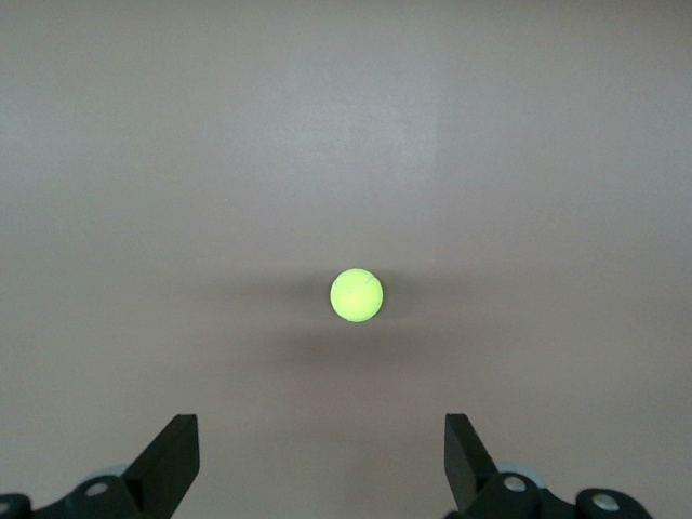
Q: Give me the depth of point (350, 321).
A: around 0.554 metres
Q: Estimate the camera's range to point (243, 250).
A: around 0.541 metres
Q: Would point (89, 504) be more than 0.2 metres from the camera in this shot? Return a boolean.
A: false
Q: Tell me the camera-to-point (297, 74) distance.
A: around 0.501 metres
